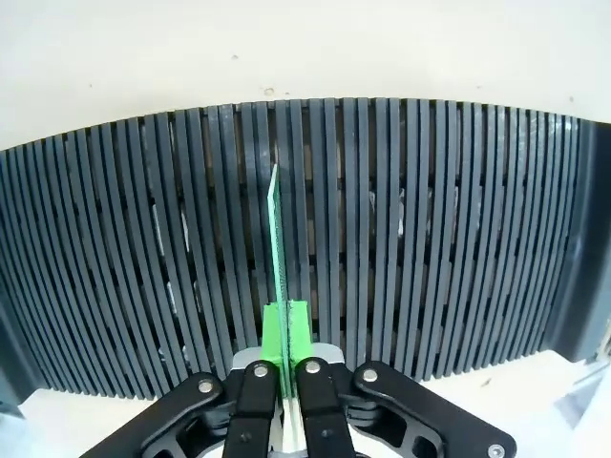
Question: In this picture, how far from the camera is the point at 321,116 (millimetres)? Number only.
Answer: 157

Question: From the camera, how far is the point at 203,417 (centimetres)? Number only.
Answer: 8.9

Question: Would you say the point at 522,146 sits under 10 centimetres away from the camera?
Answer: No.

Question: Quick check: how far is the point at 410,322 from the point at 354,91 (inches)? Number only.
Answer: 5.4

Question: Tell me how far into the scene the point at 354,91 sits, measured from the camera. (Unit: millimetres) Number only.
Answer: 172

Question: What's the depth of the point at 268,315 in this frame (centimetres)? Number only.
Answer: 13.3

